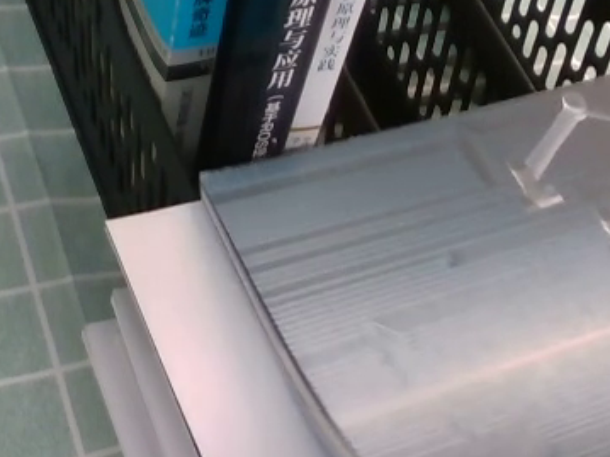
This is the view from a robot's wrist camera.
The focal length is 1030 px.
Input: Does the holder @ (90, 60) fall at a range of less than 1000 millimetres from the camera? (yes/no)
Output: yes
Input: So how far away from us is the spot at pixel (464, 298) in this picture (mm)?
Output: The camera is 317 millimetres from the spot at pixel (464, 298).
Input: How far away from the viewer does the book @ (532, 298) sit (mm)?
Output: About 320 millimetres from the camera.
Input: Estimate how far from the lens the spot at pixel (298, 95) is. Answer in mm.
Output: I'd say 340 millimetres.
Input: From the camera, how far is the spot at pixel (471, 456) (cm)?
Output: Looks like 28.4 centimetres.
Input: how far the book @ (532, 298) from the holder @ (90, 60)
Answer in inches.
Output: Approximately 8.6 inches.
